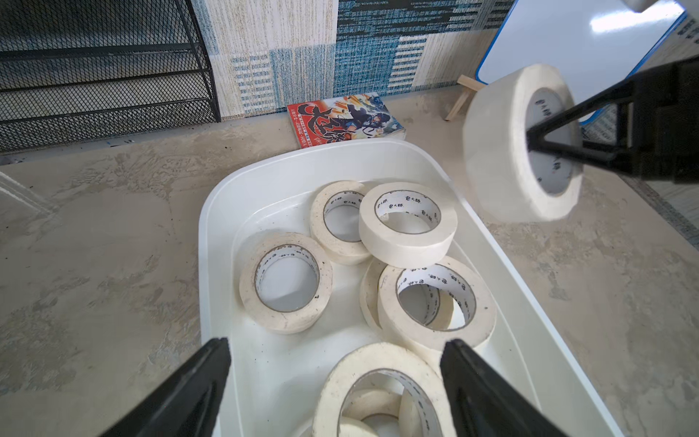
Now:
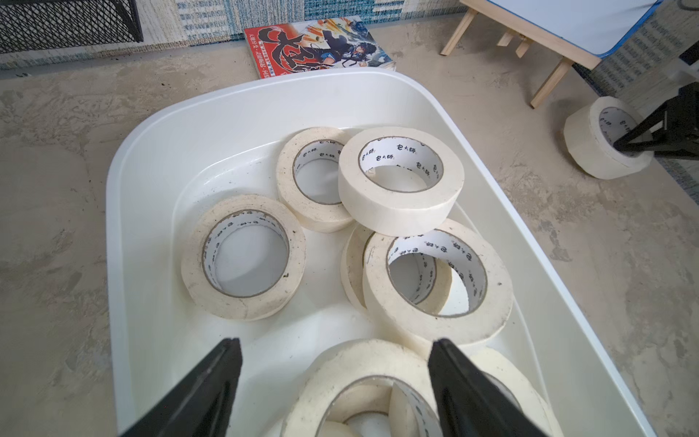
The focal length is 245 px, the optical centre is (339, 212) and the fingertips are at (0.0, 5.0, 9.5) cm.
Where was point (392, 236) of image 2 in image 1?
[401, 268]
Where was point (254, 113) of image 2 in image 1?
[296, 171]
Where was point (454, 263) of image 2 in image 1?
[453, 292]
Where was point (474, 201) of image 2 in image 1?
[470, 242]
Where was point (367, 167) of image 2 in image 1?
[381, 213]
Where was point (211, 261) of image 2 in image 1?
[258, 283]
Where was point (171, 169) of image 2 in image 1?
[234, 212]
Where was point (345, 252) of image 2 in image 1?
[364, 281]
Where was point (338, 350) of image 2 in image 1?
[358, 349]
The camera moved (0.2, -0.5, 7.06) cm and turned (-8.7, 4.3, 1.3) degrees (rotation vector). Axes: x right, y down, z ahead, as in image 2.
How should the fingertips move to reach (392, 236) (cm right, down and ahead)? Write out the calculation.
Same point in image 1: (401, 268)
Lens distortion: small
With the camera's turn undone = (401, 268) rotated by (8.7, -4.3, -1.3) degrees = (381, 228)
Shift in x = 381 - 392 = -11 px
Pixels from centre = 381 - 339 = 42 px
Depth = (focal length · move right - pixels from centre · move ahead) / shift = (245 · 0.2 - 42 · 7.06) / (-11) = (49 - 296.52) / (-11) = -247.52 / (-11) = 22.5 cm
Right of the camera ≈ 4.9 cm
Down from the camera ≈ 2.0 cm
From the fingertips = (right, down, depth) - fingertips = (4.9, 2.0, 22.5) - (0.0, 5.0, 9.5) = (4.9, -3.0, 13.0) cm
Between the fingers? no
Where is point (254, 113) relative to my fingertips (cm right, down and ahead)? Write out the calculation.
Same point in image 1: (296, 171)
Lens distortion: small
With the camera's turn undone = (296, 171) rotated by (8.7, -4.3, -1.3) degrees = (273, 132)
Shift in x = 273 - 254 = 19 px
Pixels from centre = 273 - 339 = -66 px
Depth = (focal length · move right - pixels from centre · move ahead) / shift = (245 · 0.2 - (-66) · 7.06) / 19 = (49 - (-465.96)) / 19 = 514.96 / 19 = 27.1 cm
Right of the camera ≈ -9.4 cm
Down from the camera ≈ -10.3 cm
From the fingertips = (right, down, depth) - fingertips = (-9.4, -10.3, 27.1) - (0.0, 5.0, 9.5) = (-9.4, -15.3, 17.6) cm
Between the fingers? no
